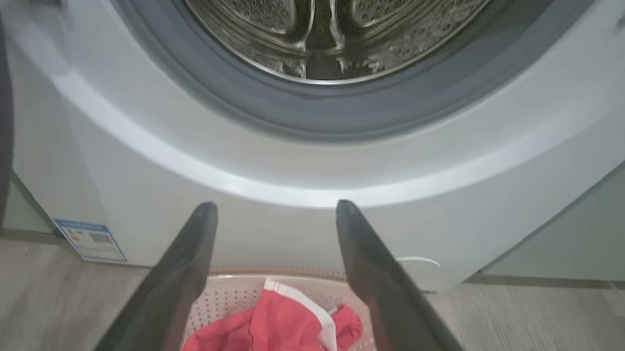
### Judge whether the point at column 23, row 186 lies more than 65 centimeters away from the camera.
No

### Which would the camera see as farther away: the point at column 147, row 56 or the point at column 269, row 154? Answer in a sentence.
Seen from the camera, of the point at column 147, row 56 and the point at column 269, row 154 the further one is the point at column 269, row 154.

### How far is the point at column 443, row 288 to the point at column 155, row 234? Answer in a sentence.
The actual distance between the point at column 443, row 288 and the point at column 155, row 234 is close to 47.6 centimeters.

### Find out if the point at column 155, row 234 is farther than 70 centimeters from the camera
No

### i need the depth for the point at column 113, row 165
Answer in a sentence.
The camera sees the point at column 113, row 165 at a depth of 28.5 centimeters.

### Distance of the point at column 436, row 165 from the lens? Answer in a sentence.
The distance between the camera and the point at column 436, row 165 comes out to 32.2 centimeters.

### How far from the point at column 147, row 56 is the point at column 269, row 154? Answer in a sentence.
The Euclidean distance from the point at column 269, row 154 to the point at column 147, row 56 measures 13.7 centimeters.

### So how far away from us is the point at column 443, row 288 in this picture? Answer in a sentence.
From the look of it, the point at column 443, row 288 is 52.9 centimeters from the camera.

